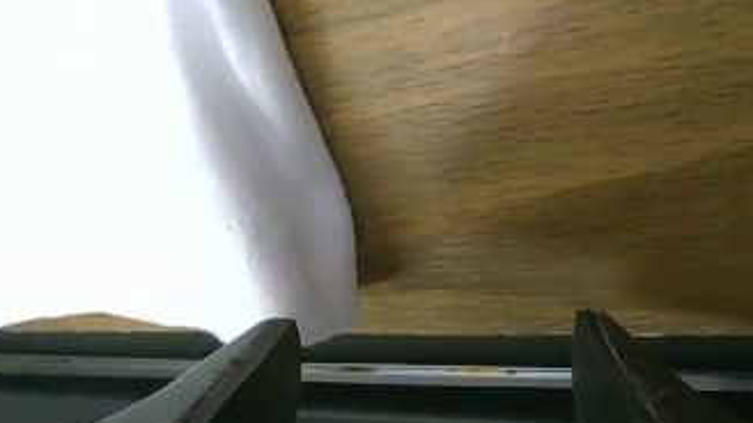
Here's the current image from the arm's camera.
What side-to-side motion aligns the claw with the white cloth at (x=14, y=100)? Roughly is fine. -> left by 9 cm
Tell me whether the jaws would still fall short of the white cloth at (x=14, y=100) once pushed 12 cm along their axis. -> no
